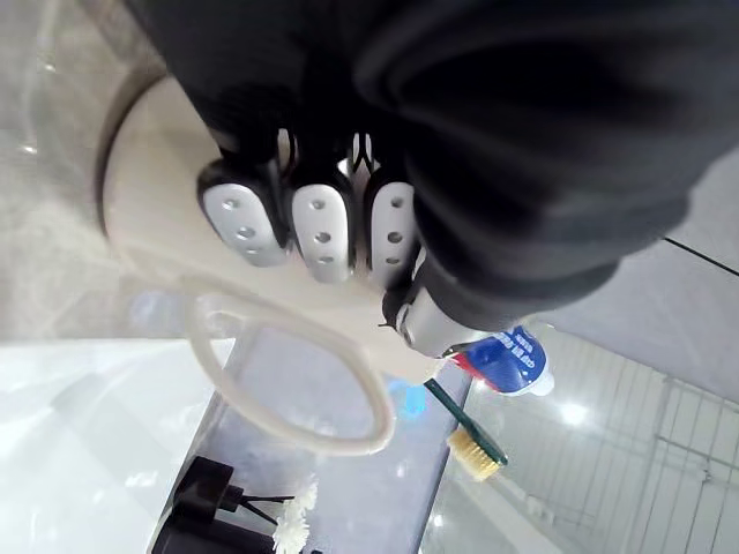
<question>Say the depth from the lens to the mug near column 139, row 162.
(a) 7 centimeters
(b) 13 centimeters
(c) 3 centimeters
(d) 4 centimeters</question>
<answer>(b) 13 centimeters</answer>
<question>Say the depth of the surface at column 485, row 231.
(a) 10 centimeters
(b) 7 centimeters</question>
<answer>(b) 7 centimeters</answer>
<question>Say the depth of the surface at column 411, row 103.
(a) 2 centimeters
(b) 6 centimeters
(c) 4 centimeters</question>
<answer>(b) 6 centimeters</answer>
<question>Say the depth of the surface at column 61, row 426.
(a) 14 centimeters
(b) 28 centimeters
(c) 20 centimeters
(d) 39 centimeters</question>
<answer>(b) 28 centimeters</answer>
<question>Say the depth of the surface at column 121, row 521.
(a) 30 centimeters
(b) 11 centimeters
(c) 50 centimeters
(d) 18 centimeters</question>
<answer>(a) 30 centimeters</answer>
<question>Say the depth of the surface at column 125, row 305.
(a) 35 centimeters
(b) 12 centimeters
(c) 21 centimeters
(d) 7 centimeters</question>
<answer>(c) 21 centimeters</answer>
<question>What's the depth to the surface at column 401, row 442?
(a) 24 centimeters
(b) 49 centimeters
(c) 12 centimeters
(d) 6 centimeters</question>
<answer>(b) 49 centimeters</answer>
